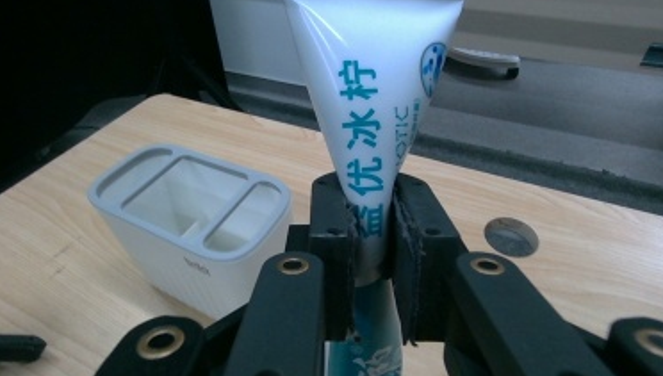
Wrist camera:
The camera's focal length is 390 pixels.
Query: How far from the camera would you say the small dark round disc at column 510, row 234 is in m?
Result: 0.378 m
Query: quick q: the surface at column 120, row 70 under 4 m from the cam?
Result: yep
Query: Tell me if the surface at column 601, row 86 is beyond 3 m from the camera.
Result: nope
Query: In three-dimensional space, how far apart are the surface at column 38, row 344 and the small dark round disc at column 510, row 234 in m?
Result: 0.417 m
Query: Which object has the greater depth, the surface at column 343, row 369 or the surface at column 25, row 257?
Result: the surface at column 25, row 257
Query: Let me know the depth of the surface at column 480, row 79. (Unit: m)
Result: 1.787 m
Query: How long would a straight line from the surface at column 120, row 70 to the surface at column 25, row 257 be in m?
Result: 1.387 m
